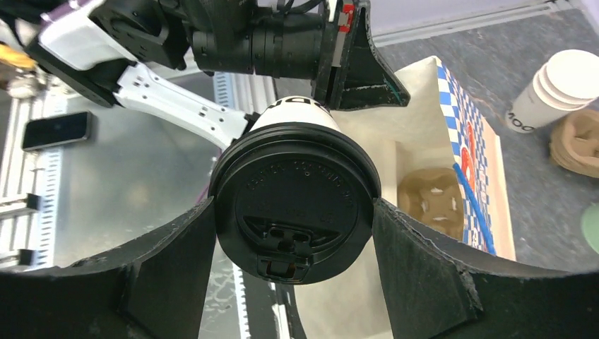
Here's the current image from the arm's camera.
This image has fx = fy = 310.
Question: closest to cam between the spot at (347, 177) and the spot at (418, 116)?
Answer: The spot at (347, 177).

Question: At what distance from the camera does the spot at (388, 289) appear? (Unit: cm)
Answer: Approx. 12.0cm.

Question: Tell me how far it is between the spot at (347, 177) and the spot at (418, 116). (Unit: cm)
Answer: Approx. 26.6cm.

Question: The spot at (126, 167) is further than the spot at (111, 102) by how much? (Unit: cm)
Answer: Approx. 16.9cm.

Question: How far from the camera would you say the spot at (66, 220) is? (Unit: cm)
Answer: Approx. 58.9cm.

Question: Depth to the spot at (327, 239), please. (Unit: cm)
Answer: Approx. 15.4cm.

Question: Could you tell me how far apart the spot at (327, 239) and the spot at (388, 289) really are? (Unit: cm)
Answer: Approx. 4.2cm.

